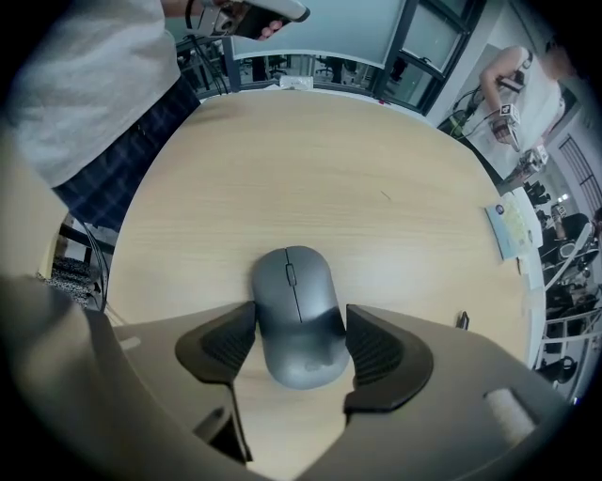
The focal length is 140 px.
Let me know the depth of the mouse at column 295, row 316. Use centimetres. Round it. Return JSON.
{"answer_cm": 8}
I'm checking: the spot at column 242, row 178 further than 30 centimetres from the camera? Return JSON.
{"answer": false}
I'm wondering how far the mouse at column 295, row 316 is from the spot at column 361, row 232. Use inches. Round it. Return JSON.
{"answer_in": 4}
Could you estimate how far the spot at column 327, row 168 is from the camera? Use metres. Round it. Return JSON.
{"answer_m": 0.17}
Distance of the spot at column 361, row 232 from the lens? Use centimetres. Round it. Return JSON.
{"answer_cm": 14}
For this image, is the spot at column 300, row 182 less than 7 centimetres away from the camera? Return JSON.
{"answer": false}
